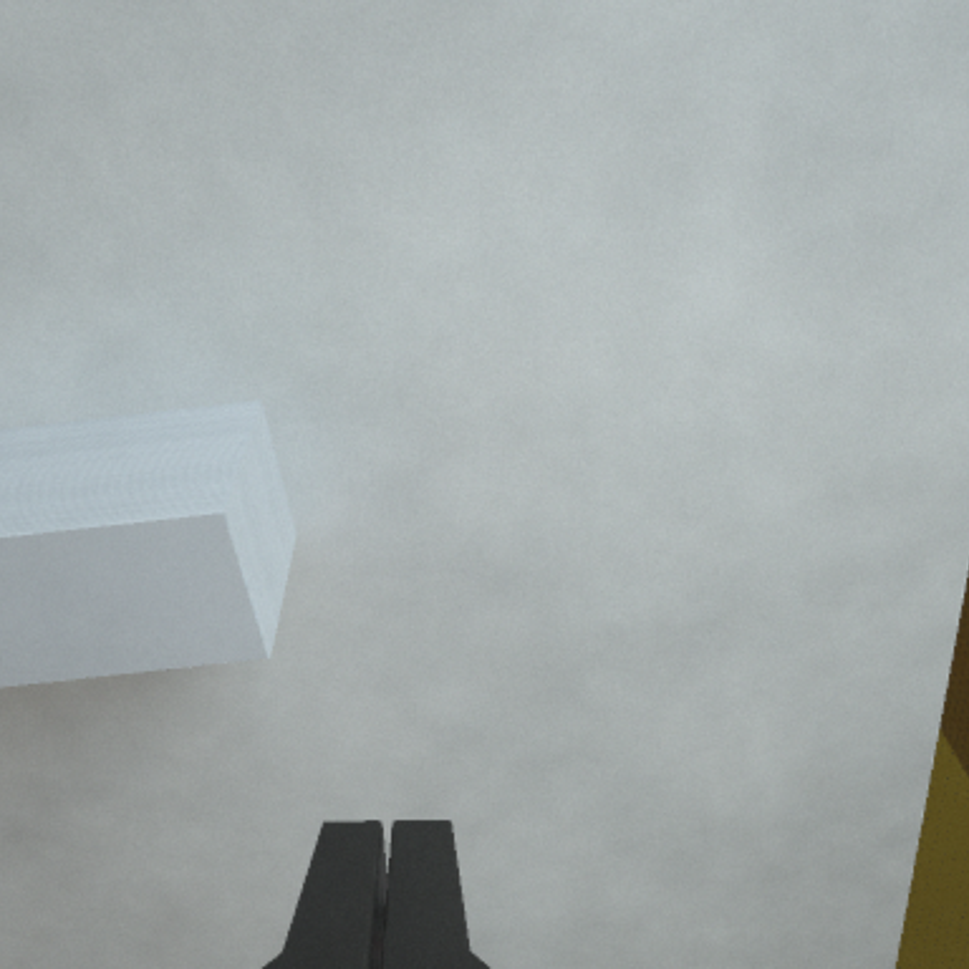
How long is a straight line from the fingertips to the block?
1: 68 mm 2: 110 mm

2

Determine whether the point at <748, 692> is within 100 mm of the end-effector fingertips.
1: Yes 2: No

2

If I wanted my jaws lined up with the point at <82, 894>, how far would I slide sideways?
1: left by 123 mm 2: right by 123 mm

1

From the tips of the fingers, how far is it to the point at <922, 29>?
1: 99 mm 2: 181 mm

2

